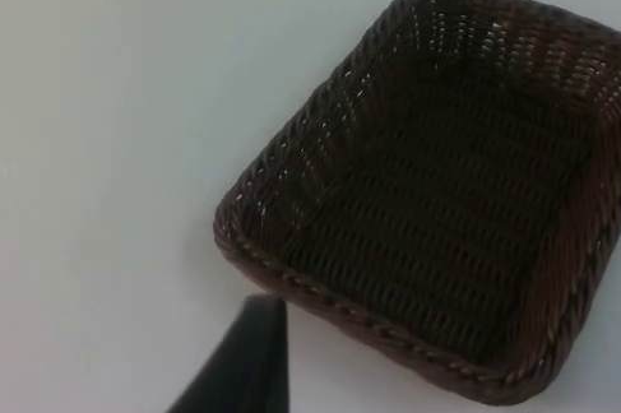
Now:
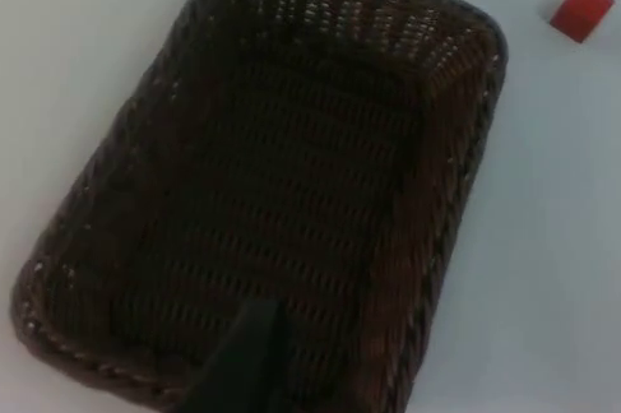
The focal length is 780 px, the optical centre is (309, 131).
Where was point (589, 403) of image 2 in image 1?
out of view
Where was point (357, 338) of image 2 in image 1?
[516, 321]
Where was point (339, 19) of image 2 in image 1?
[513, 54]
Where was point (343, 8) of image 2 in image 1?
[518, 43]
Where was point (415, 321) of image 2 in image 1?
[578, 288]
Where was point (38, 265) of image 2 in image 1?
[239, 196]
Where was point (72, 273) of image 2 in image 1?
[264, 213]
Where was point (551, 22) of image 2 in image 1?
out of view
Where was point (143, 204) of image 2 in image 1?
[324, 182]
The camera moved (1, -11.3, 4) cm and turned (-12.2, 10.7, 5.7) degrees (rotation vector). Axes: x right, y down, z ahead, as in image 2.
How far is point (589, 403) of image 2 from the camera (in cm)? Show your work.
In image 1: out of view, so can't triangulate
Depth by eye ≈ 44.7 cm
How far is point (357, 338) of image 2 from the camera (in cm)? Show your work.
In image 1: (516, 321)
Lens distortion: small
With the camera's turn undone = (516, 321) rotated by (12.2, -10.7, -5.7) degrees = (371, 135)
Parallax in y = 135 − 338 = -203 px
Pixels from centre = 135 − 131 = 4 px
Depth = (focal length × move down − pixels from centre × move ahead) / parallax = (780 × (-11.3) − 4 × 4) / (-203) = (-8814 − 16) / (-203) = -8830 / (-203) = 43.5 cm
